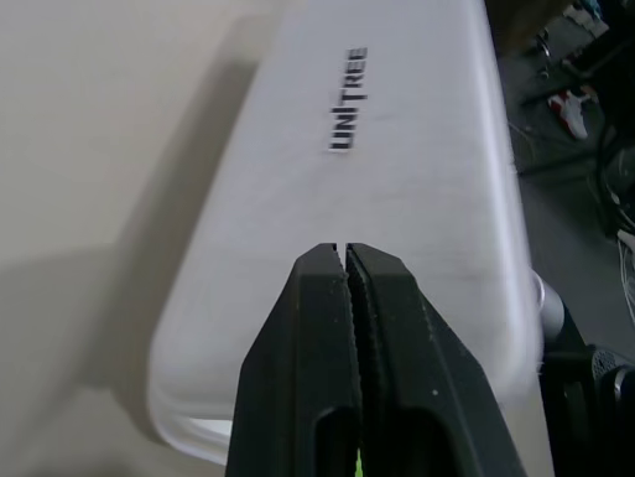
**Question:** What's the camera's distance to the surface at (376, 88)?
**Answer:** 15 centimetres

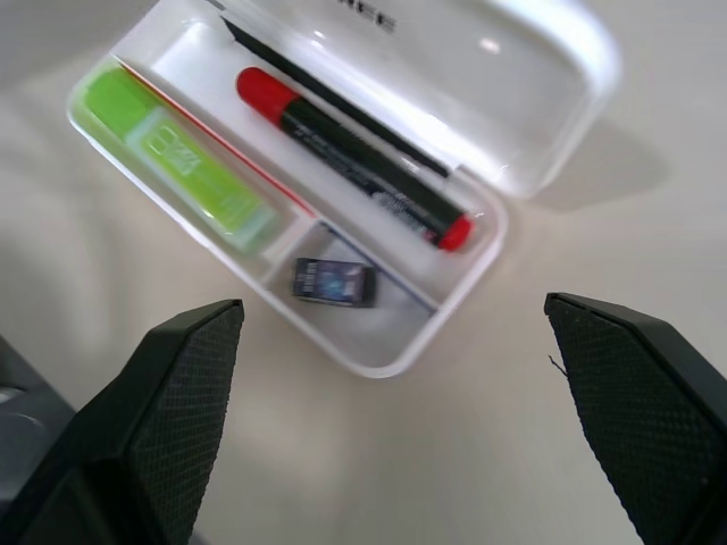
**Question:** What's the camera's distance to the surface at (528, 279)?
**Answer:** 19 centimetres

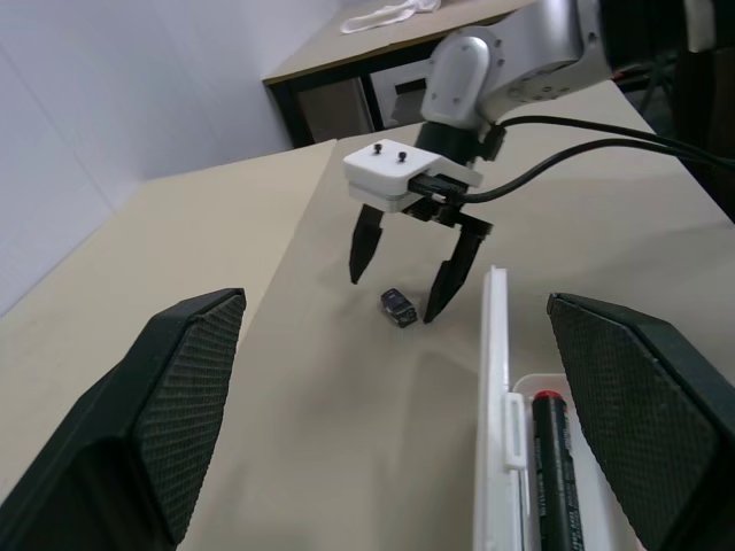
**Question:** What's the camera's distance to the surface at (456, 118)?
**Answer:** 30 centimetres

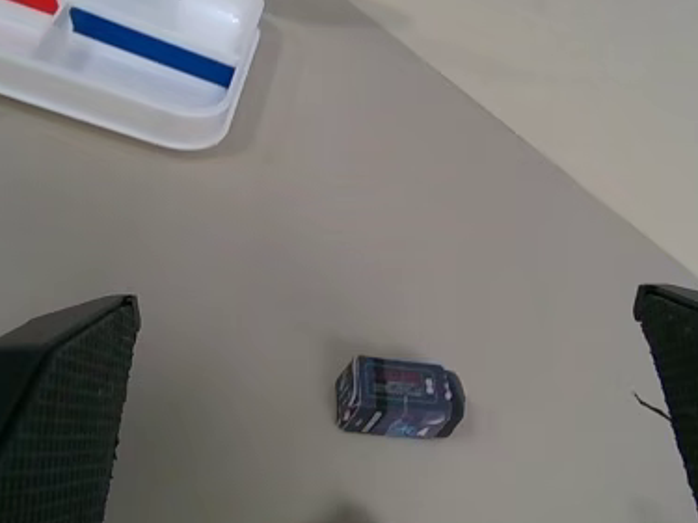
**Question:** What's the camera's distance to the surface at (663, 326)?
**Answer:** 10 centimetres

